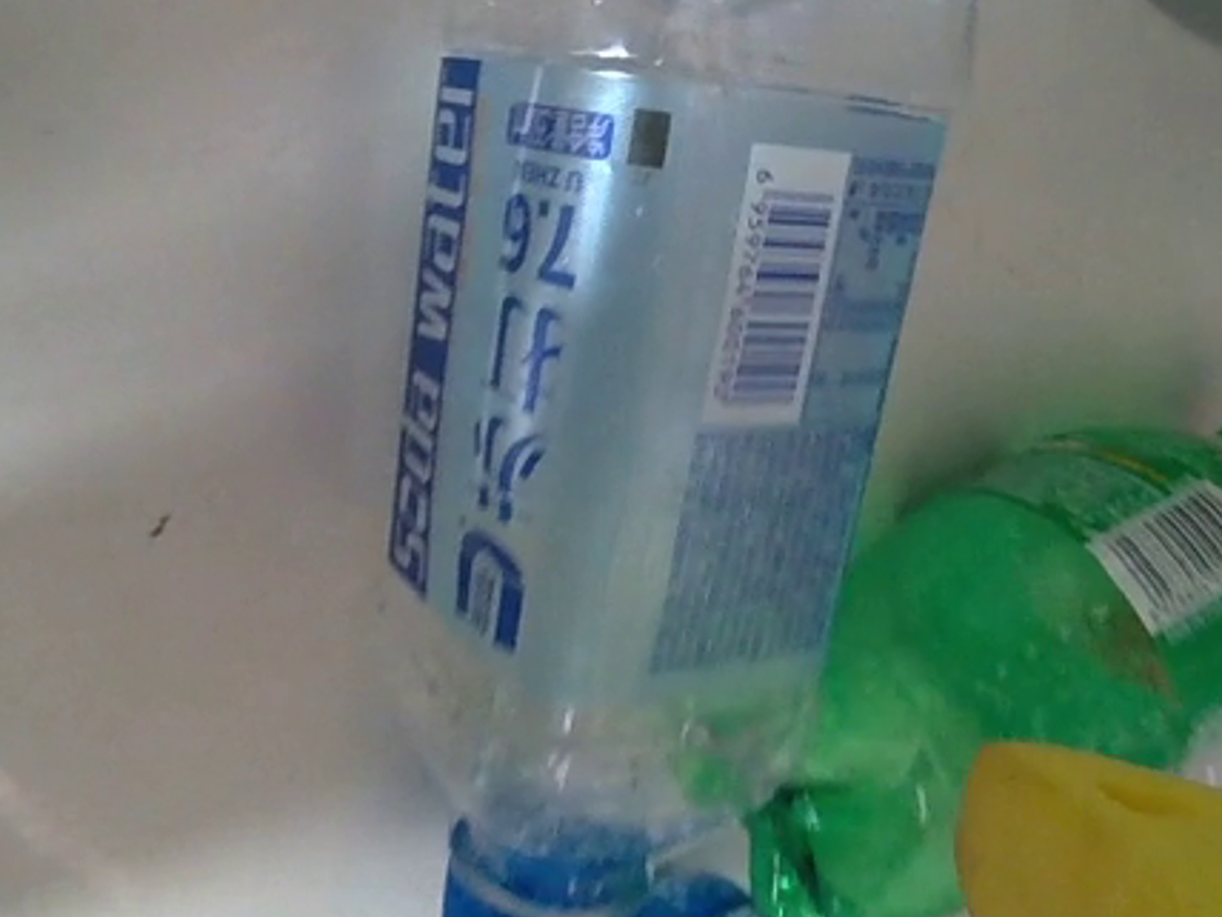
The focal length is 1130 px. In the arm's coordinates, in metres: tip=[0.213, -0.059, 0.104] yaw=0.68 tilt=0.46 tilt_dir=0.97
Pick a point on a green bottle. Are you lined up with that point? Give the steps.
Green bottle: pixel (1029, 618)
Where the gripper would land: (212, 457)
Error right in the picture ~ 0.120 m
Error up in the picture ~ -0.033 m
Picture right, in the arm's axes = (cos(yaw), sin(yaw)) = (cos(0.68), sin(0.68)) = (0.778, 0.629)
Picture up, in the arm's axes = (-sin(yaw), cos(yaw)) = (-0.629, 0.778)
Move = error right * picture right + error up * picture up = 0.120 * (0.778, 0.629) + (-0.033) * (-0.629, 0.778) = (0.114, 0.050) m
Goal = tip + move = (0.213, -0.059) + (0.114, 0.050) = (0.327, -0.009) m
Distance to move = sqrt(0.114**2 + 0.050**2) = 0.124 m
Lined up (within 0.02 m)? 0.124 >= 0.02, so no
